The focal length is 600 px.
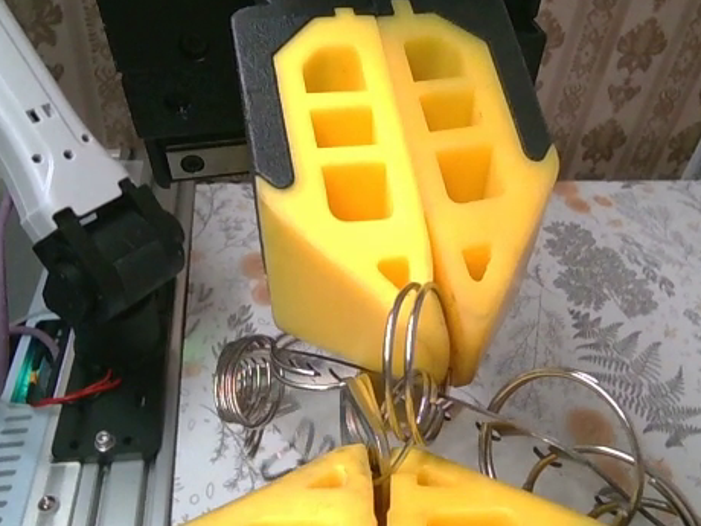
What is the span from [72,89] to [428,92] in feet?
2.19

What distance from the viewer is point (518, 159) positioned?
97mm

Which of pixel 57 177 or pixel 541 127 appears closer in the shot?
pixel 541 127

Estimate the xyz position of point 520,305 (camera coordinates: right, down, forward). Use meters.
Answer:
(0.166, 0.042, 0.576)

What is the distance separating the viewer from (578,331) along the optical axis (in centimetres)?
55.6

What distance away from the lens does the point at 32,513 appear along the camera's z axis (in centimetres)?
39.2

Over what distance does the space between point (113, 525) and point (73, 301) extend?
14.7 cm

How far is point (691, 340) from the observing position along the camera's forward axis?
0.56m

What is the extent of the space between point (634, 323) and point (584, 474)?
190mm

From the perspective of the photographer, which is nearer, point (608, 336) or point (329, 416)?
point (329, 416)

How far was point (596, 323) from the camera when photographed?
1.853 ft

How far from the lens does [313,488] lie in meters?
0.08

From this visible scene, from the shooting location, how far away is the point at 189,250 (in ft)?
1.96

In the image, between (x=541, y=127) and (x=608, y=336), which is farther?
(x=608, y=336)

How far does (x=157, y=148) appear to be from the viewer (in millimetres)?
149

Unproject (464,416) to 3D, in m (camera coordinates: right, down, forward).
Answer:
(0.091, 0.122, 0.473)

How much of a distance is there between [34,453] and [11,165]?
200 mm

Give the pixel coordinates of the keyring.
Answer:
(407, 331)
